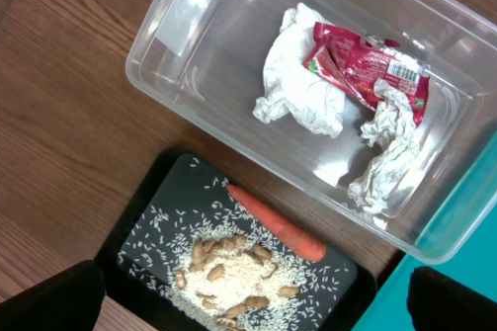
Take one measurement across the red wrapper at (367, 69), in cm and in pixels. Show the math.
Real size ≈ 12.3 cm
Edges: (312, 51), (428, 90)
Apparent size = √((428 − 312)² + (90 − 51)²) = 122 px
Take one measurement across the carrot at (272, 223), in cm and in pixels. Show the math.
Real size ≈ 11.9 cm
Edges: (231, 196), (322, 257)
Apparent size = √((322 − 231)² + (257 − 196)²) = 110 px
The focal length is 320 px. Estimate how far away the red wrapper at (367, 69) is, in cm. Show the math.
Depth = focal length × real size ÷ apparent size = 320 × 12.3 ÷ 122 = 32.3 cm
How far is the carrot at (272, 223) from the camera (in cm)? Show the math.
Depth = focal length × real size ÷ apparent size = 320 × 11.9 ÷ 110 = 34.6 cm
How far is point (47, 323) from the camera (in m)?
0.07
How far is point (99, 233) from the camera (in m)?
0.39
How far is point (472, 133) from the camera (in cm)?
34.9
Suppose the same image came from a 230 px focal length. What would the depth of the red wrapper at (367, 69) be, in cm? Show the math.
Depth = focal length × real size ÷ apparent size = 230 × 12.3 ÷ 122 = 23.2 cm
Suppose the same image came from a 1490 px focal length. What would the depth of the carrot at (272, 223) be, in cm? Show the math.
Depth = focal length × real size ÷ apparent size = 1490 × 11.9 ÷ 110 = 161.2 cm
